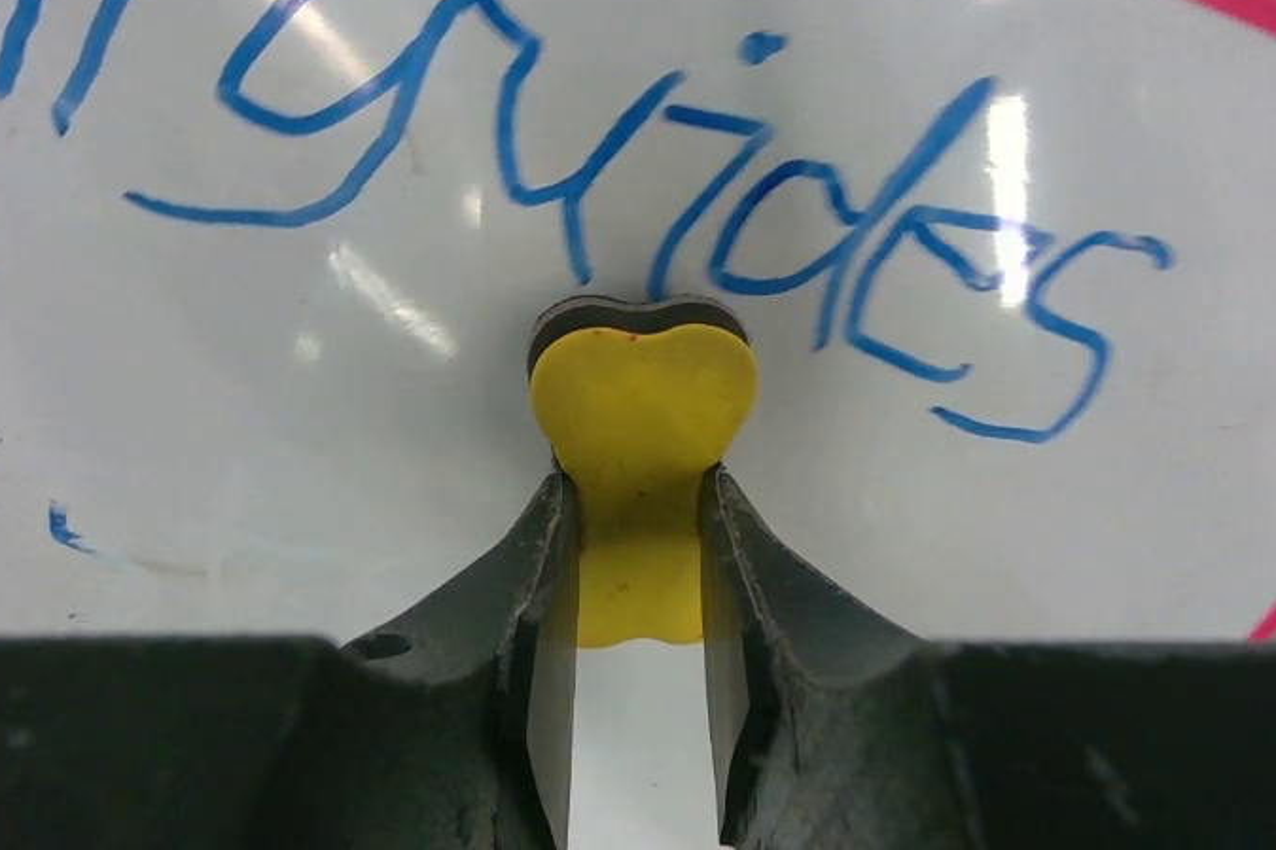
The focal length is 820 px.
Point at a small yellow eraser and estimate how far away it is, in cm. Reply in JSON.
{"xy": [642, 396], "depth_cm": 13.5}
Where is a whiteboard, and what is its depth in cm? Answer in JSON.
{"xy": [1061, 220], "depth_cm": 15.7}
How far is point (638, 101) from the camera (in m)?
0.138
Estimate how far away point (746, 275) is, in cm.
15.6
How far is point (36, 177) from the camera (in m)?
0.137
